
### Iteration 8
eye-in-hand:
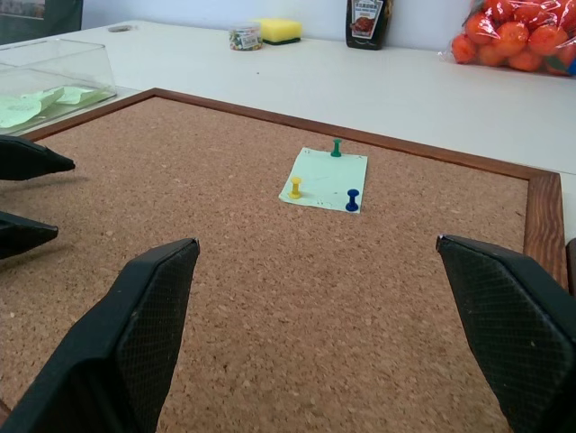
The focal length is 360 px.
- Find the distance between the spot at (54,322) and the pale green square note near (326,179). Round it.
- 17 cm
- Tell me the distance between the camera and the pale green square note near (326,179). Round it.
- 24 cm
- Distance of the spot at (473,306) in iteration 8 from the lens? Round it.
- 8 cm
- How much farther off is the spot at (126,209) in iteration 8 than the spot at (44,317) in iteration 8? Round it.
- 7 cm

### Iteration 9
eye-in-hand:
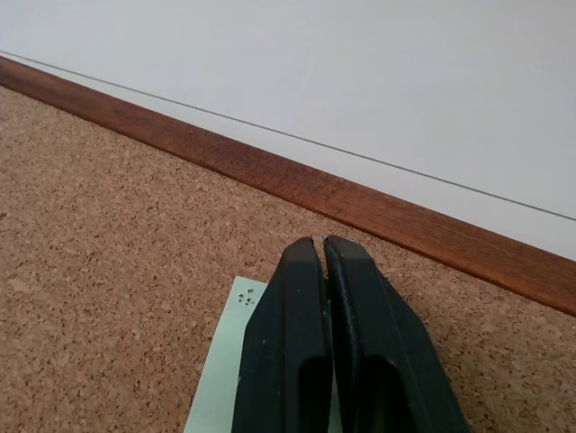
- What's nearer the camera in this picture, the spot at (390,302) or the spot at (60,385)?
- The spot at (390,302)
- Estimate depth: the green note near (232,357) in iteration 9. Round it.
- 10 cm
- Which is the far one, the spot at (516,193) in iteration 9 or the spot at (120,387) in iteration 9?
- The spot at (516,193) in iteration 9

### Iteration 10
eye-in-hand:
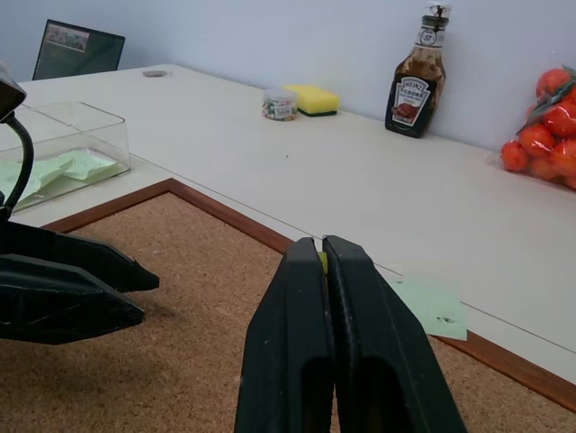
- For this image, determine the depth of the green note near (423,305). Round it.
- 26 cm
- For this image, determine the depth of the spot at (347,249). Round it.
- 8 cm
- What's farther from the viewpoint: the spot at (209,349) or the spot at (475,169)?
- The spot at (475,169)
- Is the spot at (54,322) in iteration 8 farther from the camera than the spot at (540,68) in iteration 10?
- No
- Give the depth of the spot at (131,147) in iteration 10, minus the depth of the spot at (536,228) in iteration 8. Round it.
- 25 cm

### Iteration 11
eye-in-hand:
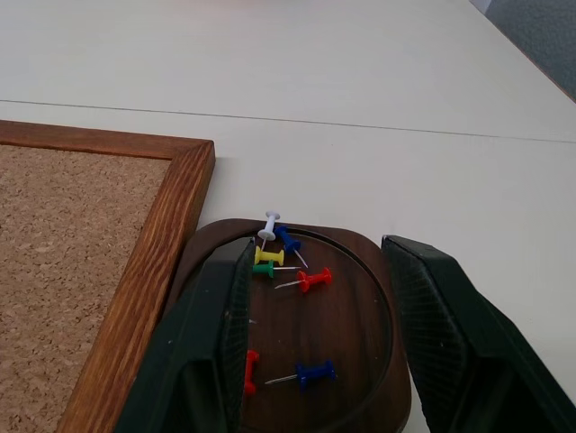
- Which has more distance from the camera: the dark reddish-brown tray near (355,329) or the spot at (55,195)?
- The spot at (55,195)
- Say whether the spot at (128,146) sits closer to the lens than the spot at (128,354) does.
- No
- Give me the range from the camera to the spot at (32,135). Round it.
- 20 cm

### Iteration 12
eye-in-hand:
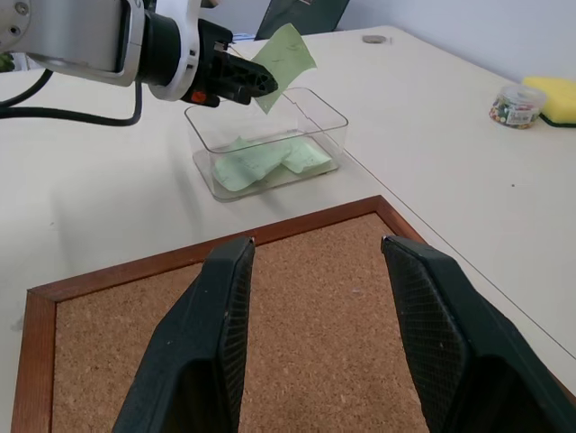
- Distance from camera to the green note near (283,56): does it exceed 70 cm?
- No
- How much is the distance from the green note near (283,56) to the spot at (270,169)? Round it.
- 11 cm
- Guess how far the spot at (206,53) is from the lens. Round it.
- 26 cm
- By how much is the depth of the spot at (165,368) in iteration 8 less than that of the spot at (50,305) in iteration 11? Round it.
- 6 cm
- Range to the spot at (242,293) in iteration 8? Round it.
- 16 cm
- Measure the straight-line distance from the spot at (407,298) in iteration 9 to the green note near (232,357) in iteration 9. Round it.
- 5 cm
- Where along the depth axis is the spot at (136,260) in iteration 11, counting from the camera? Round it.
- 15 cm
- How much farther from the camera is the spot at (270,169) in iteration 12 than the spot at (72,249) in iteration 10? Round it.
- 19 cm
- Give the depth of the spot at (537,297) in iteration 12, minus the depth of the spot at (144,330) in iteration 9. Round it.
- 18 cm
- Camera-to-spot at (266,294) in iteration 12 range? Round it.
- 26 cm
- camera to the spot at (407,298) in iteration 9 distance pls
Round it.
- 11 cm
